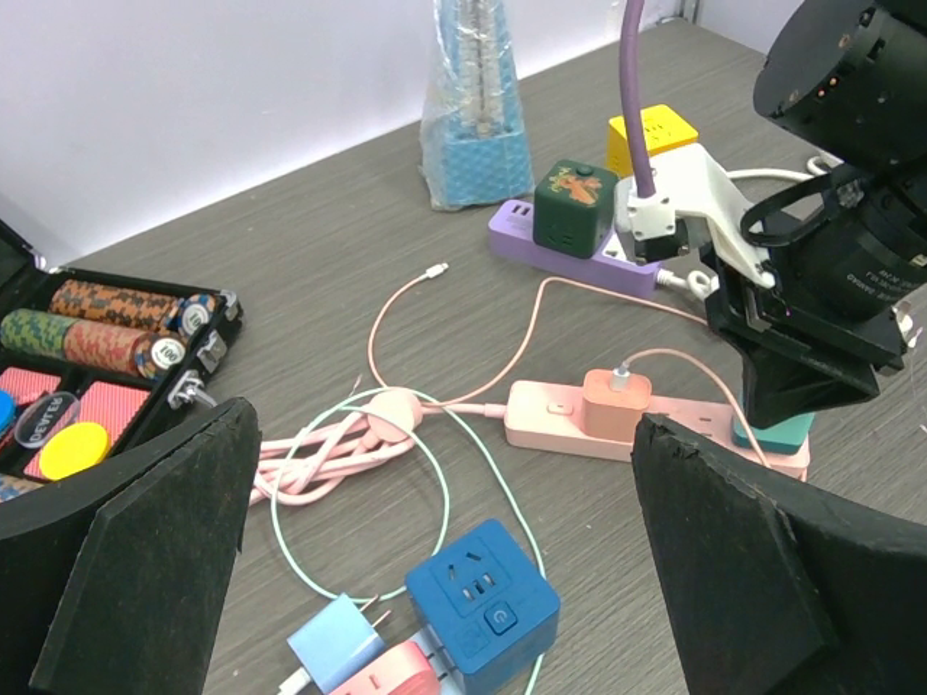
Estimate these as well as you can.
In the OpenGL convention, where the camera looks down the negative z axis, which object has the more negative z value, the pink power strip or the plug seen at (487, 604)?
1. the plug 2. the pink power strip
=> 2.
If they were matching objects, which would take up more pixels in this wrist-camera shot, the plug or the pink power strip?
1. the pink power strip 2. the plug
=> 2.
